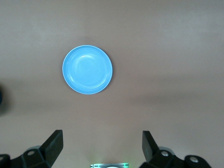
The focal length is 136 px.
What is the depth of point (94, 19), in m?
0.52
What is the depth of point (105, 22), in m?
0.52
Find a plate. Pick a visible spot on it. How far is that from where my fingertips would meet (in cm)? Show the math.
Where the fingertips would meet: at (103, 133), depth ≈ 16.4 cm
Plate: at (87, 74), depth ≈ 56.0 cm
Ahead = object depth - fingertip depth = 56.0 - 16.4 = 39.6 cm
Right of the fingertips ≈ -9.5 cm
Down from the fingertips ≈ -10.2 cm
Distance = √(ahead² + right² + down²) = √(39.6² + (-9.5)² + (-10.2)²) = 42.0 cm
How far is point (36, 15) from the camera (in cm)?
50.8
